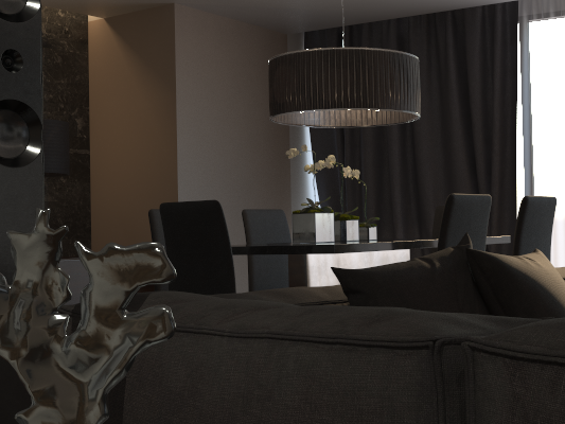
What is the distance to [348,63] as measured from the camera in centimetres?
459

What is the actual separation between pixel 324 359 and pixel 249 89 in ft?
20.9

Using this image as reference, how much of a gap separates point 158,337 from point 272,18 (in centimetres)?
669

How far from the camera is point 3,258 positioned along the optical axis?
1363 mm

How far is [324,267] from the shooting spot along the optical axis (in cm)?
469

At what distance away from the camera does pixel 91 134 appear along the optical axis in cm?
757

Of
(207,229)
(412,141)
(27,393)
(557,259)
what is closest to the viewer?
(27,393)

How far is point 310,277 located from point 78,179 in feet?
11.1

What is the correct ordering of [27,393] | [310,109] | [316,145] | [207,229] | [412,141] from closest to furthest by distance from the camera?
[27,393]
[207,229]
[310,109]
[412,141]
[316,145]

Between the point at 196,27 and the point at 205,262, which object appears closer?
the point at 205,262

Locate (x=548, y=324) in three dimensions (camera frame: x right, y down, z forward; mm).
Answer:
(324, 140, 1113)

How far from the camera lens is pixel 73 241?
293 inches

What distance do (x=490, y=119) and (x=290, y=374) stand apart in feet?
20.1

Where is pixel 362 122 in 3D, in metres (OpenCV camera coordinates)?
(0.44, -0.50, 5.21)

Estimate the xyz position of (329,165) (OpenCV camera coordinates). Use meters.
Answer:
(0.25, -0.24, 4.97)

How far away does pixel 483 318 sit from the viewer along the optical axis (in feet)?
4.41

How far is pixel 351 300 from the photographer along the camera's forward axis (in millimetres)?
2130

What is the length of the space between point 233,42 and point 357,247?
370 centimetres

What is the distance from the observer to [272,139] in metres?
7.82

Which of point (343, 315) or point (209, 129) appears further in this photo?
point (209, 129)

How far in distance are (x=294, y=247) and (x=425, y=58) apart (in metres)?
3.76

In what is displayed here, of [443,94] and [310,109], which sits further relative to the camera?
[443,94]

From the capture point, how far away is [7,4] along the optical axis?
4.59 feet
